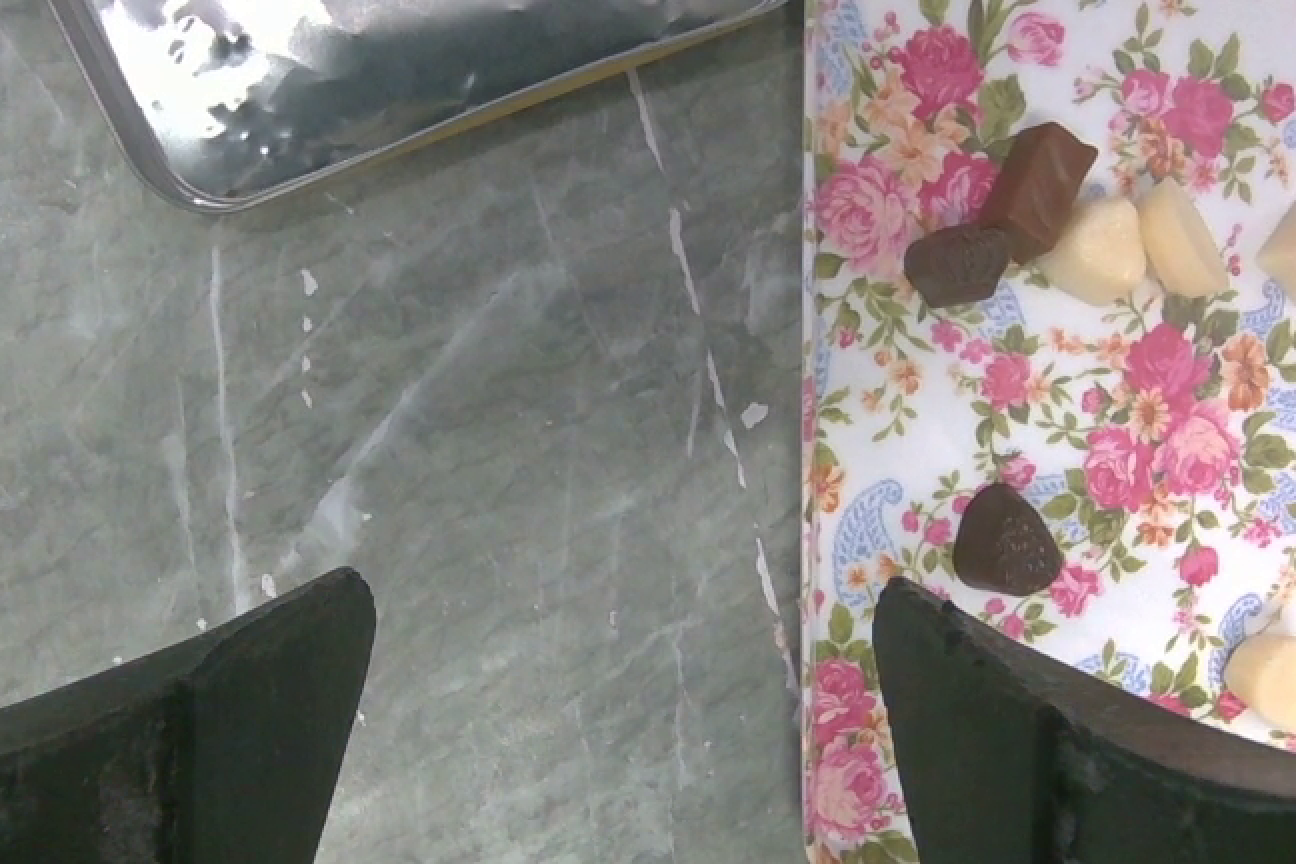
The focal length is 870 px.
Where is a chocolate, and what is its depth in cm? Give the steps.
Pixel: (1005, 541)
Edges: (964, 511), (1042, 589)
Apparent size = √((1042 − 964)² + (589 − 511)²) = 110 px
Physical size ≈ 3.3 cm
Distance from the camera = focal length × physical size / apparent size = 870 × 3.3 / 110 = 26.1 cm
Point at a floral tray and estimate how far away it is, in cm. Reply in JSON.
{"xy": [1129, 399], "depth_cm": 27.9}
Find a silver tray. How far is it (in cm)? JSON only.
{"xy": [411, 81], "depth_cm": 22.4}
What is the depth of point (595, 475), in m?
0.25
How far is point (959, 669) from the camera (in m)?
0.11
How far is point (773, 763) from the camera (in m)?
0.27
